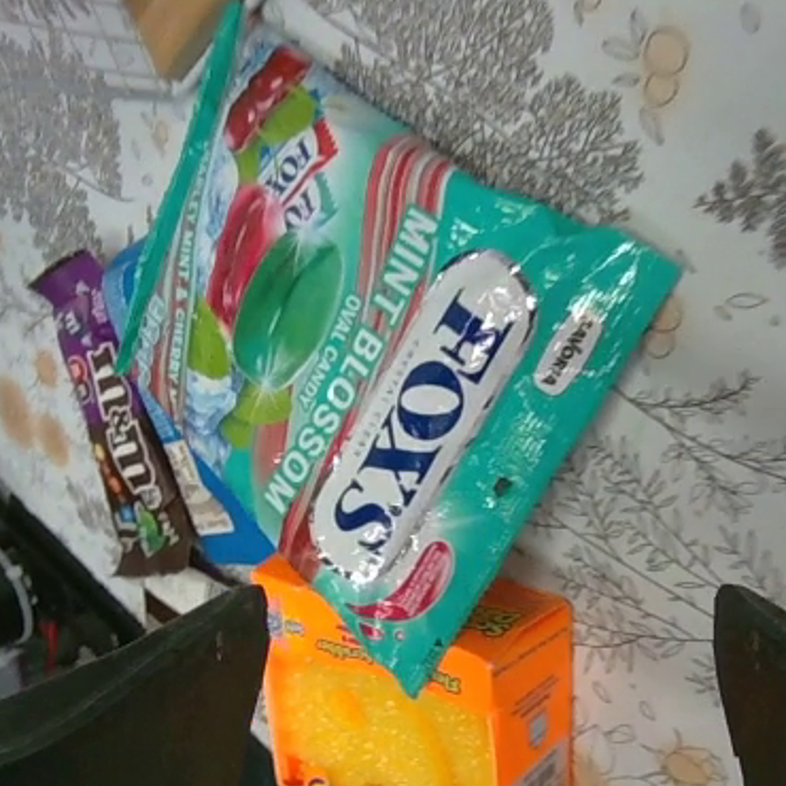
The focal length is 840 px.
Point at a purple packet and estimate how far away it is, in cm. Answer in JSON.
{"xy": [147, 508], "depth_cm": 36.3}
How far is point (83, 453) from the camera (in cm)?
41.5
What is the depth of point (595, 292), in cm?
20.5
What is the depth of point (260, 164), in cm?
24.2
